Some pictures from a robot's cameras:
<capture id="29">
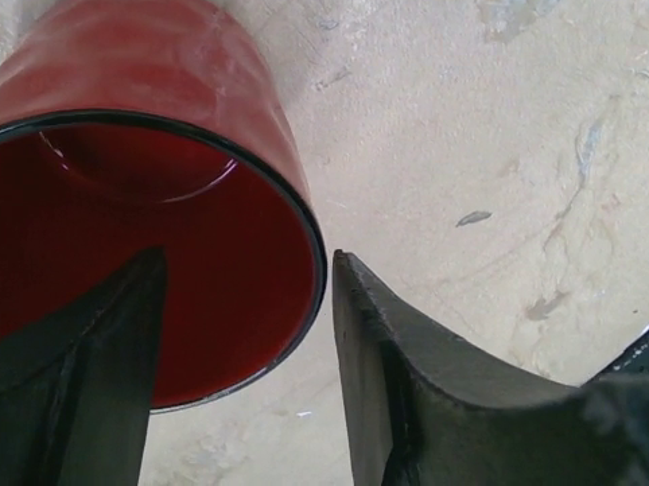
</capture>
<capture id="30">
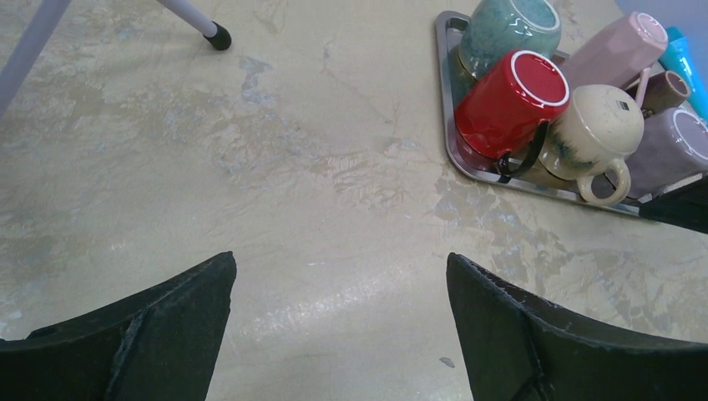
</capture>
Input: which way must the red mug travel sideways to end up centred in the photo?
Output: Left.
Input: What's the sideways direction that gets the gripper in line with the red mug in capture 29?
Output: Left.
